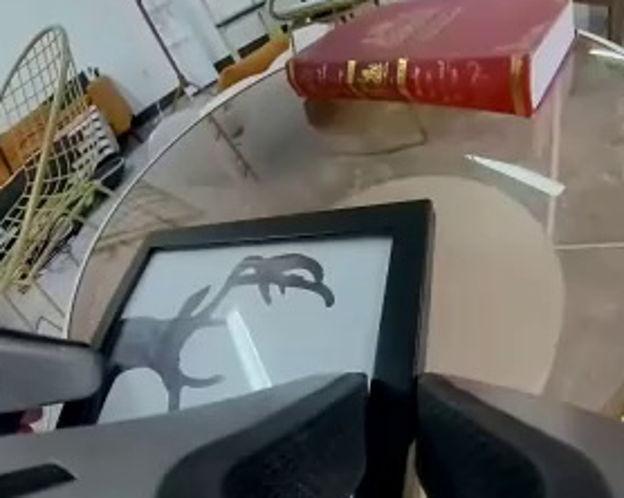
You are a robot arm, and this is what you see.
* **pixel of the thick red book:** [436, 54]
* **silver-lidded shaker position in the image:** Can't see any silver-lidded shaker
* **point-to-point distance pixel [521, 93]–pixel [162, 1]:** 10 feet
